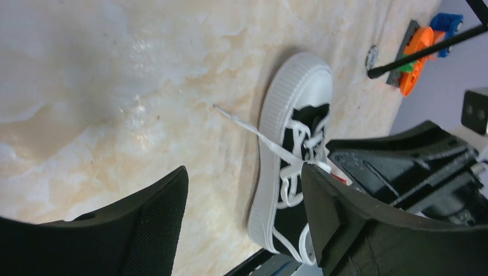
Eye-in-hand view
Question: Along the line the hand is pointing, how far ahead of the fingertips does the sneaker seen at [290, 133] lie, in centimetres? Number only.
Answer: 8

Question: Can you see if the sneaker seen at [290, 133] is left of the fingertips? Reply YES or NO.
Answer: NO

